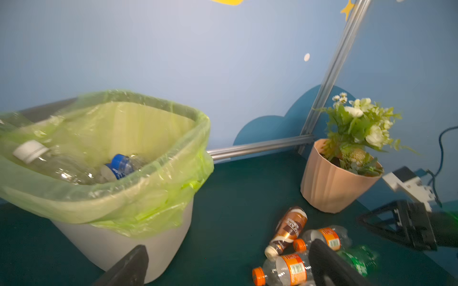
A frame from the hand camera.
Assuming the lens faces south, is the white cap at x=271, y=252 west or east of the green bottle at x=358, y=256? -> east
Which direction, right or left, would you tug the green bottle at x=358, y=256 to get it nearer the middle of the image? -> left
